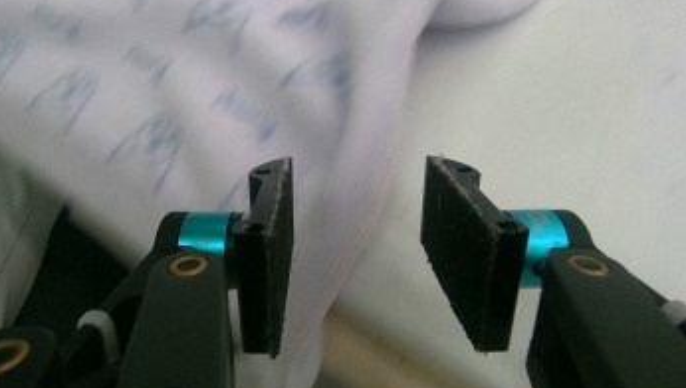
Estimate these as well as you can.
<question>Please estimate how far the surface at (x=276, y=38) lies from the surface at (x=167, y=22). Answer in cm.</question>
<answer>Roughly 5.0 cm in a straight line.</answer>
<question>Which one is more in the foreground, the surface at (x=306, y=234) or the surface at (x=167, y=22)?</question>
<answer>The surface at (x=306, y=234) is closer to the camera.</answer>
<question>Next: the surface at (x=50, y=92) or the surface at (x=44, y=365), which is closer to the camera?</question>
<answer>The surface at (x=44, y=365) is the nearer one.</answer>
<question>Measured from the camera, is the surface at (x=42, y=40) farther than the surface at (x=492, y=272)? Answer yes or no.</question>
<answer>Yes.</answer>
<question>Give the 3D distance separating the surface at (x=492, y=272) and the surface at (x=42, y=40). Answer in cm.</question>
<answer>Roughly 20.1 cm.</answer>
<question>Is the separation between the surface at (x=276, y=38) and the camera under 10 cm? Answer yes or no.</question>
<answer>No.</answer>
